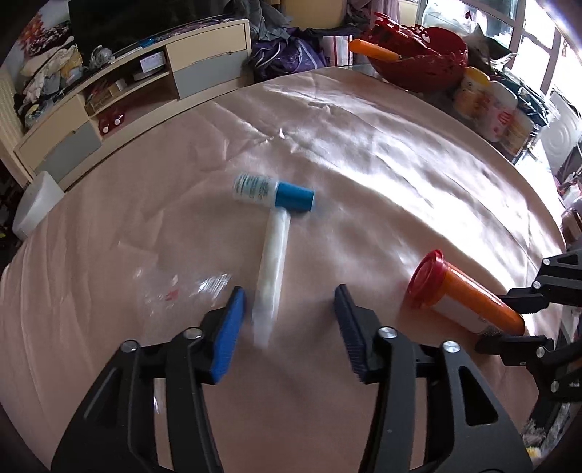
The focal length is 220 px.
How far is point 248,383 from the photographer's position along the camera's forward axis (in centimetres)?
9.8

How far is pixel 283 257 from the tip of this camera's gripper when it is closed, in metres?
0.022

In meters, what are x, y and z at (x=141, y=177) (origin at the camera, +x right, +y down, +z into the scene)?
(-0.148, -0.056, 0.181)

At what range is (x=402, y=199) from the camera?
0.160 m

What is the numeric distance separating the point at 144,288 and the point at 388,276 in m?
0.159

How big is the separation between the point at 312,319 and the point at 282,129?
17.9 centimetres

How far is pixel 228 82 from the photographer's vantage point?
3.493ft

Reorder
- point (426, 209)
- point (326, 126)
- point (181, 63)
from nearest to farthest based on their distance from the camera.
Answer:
1. point (426, 209)
2. point (326, 126)
3. point (181, 63)

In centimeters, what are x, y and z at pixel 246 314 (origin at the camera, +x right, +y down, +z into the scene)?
(-2.5, 4.5, 11.9)

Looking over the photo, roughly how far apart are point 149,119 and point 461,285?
4.509 feet

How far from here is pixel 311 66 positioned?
3.559 ft

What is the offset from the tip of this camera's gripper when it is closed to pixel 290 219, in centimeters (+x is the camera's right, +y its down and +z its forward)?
(-0.1, -4.5, 2.1)

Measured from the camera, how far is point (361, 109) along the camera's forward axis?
23.3 centimetres

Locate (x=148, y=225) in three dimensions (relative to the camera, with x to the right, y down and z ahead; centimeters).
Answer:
(-11.2, -0.7, 15.1)

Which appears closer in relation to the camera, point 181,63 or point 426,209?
point 426,209

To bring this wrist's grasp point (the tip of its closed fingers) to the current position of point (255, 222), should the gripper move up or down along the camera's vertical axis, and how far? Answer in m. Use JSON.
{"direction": "up", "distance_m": 0.043}

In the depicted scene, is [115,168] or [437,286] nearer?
[437,286]

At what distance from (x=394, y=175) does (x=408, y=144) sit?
0.195 ft

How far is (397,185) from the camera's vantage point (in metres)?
0.168

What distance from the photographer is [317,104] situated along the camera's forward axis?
239mm

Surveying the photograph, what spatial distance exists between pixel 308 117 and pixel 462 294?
0.218 m

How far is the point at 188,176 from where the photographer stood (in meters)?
0.177

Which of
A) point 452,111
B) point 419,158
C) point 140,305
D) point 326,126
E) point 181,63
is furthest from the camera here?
point 181,63

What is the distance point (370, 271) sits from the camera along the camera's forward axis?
131 millimetres

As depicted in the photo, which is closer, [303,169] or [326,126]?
[303,169]

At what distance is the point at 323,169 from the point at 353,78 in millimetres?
244

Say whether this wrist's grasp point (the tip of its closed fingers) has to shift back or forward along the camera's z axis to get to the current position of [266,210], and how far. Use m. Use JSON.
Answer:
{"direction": "forward", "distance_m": 0.026}
